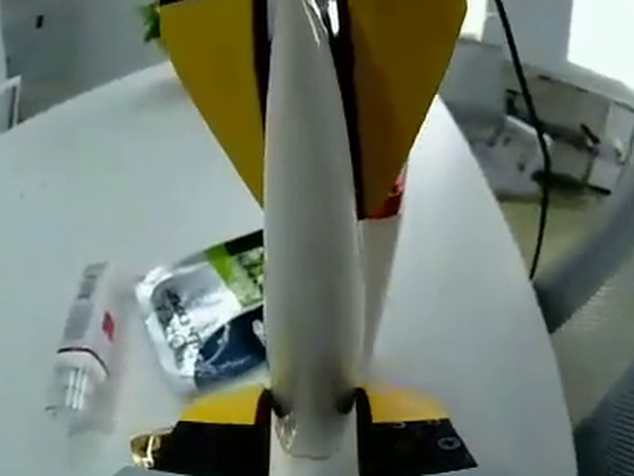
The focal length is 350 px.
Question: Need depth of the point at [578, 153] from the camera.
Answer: 1821 millimetres

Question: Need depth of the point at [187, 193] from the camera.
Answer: 362 millimetres

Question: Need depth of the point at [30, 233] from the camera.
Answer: 297 millimetres

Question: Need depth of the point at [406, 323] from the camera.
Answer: 229 millimetres

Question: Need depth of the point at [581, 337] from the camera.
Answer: 217 millimetres

